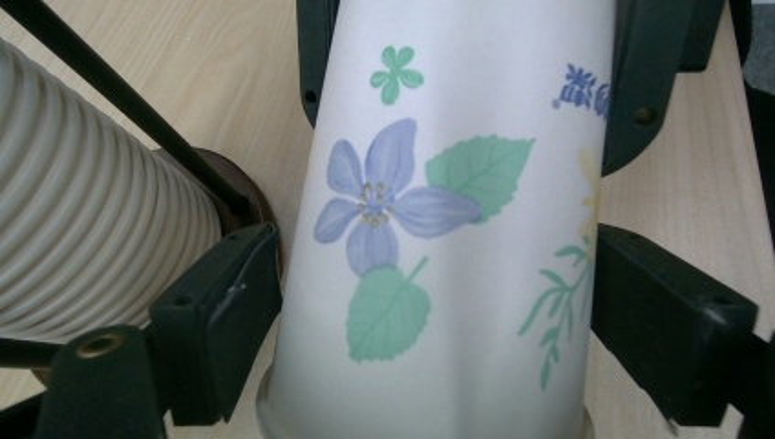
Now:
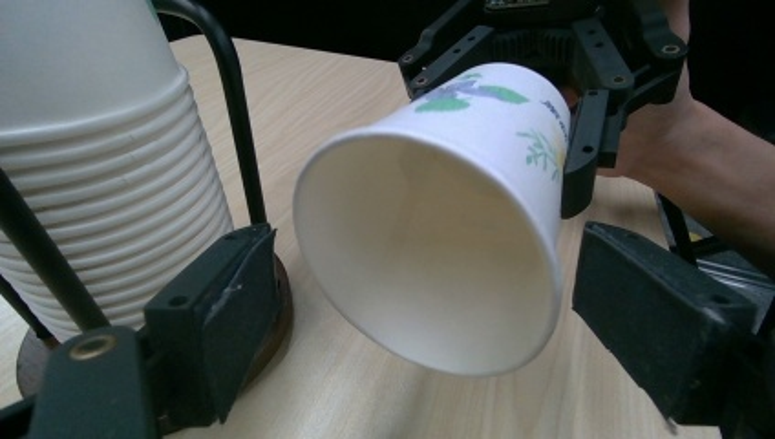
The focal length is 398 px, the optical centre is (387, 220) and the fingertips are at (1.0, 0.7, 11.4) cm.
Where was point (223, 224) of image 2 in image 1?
[135, 161]
